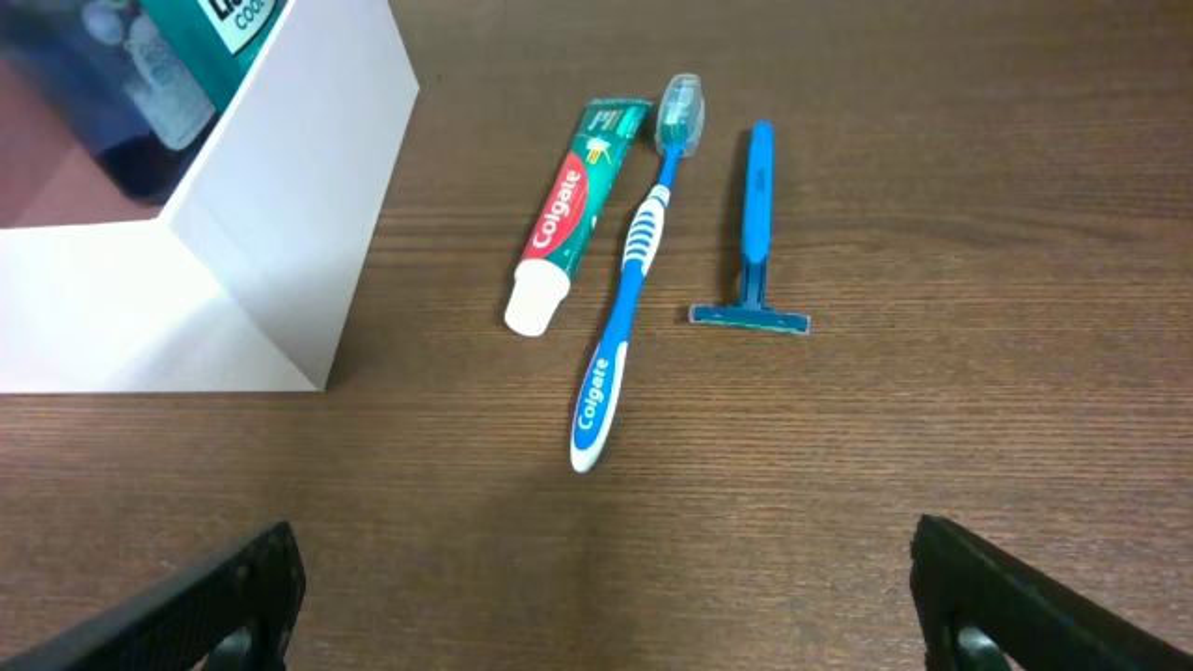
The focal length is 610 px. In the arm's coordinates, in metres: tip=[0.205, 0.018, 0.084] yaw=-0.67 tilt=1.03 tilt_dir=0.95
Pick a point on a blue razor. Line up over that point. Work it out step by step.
Blue razor: pixel (748, 315)
Where the gripper would land: (621, 640)
Gap right in the image ≈ 0.049 m
Gap up in the image ≈ 0.107 m
Image right, in the arm's axes = (cos(yaw), sin(yaw)) = (cos(-0.67), sin(-0.67)) = (0.784, -0.621)
Image up, in the arm's axes = (-sin(yaw), cos(yaw)) = (0.621, 0.784)
Move = gap right × image right + gap up × image up = 0.049 × (0.784, -0.621) + 0.107 × (0.621, 0.784) = (0.105, 0.053) m
Target = tip + move = (0.205, 0.018) + (0.105, 0.053) = (0.310, 0.071) m
Distance to move = √(0.105² + 0.053²) = 0.118 m
Lined up already (within 0.02 m)? 0.118 ≥ 0.02, so no
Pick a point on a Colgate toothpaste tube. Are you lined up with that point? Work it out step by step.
Colgate toothpaste tube: pixel (610, 122)
Where the gripper would land: (621, 640)
Gap right in the image ≈ 0.000 m
Gap up in the image ≈ 0.217 m
Image right, in the arm's axes = (cos(yaw), sin(yaw)) = (cos(-0.67), sin(-0.67)) = (0.784, -0.621)
Image up, in the arm's axes = (-sin(yaw), cos(yaw)) = (0.621, 0.784)
Move = gap right × image right + gap up × image up = 0.000 × (0.784, -0.621) + 0.217 × (0.621, 0.784) = (0.135, 0.170) m
Target = tip + move = (0.205, 0.018) + (0.135, 0.170) = (0.340, 0.188) m
Distance to move = √(0.135² + 0.170²) = 0.217 m
Lined up (within 0.02 m)? 0.217 ≥ 0.02, so no
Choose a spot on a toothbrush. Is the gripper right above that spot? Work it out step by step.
Toothbrush: pixel (681, 109)
Where the gripper would land: (621, 640)
Gap right in the image ≈ 0.033 m
Gap up in the image ≈ 0.211 m
Image right, in the arm's axes = (cos(yaw), sin(yaw)) = (cos(-0.67), sin(-0.67)) = (0.784, -0.621)
Image up, in the arm's axes = (-sin(yaw), cos(yaw)) = (0.621, 0.784)
Move = gap right × image right + gap up × image up = 0.033 × (0.784, -0.621) + 0.211 × (0.621, 0.784) = (0.157, 0.145) m
Target = tip + move = (0.205, 0.018) + (0.157, 0.145) = (0.362, 0.163) m
Distance to move = √(0.157² + 0.145²) = 0.214 m
Lined up (within 0.02 m)? 0.214 ≥ 0.02, so no
